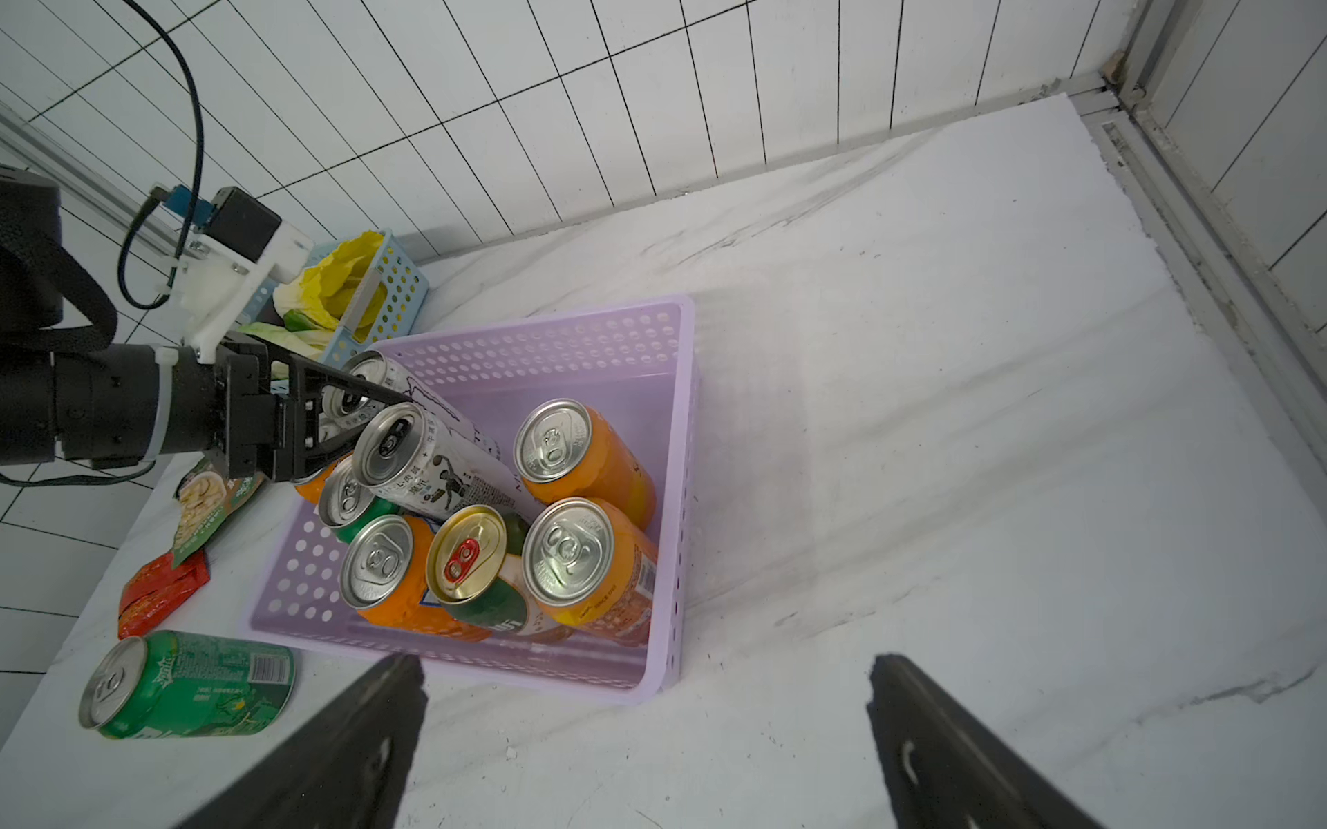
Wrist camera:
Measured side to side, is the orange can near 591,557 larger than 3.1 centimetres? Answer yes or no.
Yes

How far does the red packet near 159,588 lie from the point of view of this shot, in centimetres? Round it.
Approx. 52 centimetres

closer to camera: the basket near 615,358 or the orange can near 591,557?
The orange can

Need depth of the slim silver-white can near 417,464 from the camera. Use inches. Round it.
Approx. 11 inches

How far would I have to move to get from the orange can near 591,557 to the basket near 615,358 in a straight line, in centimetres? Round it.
Approx. 21 centimetres

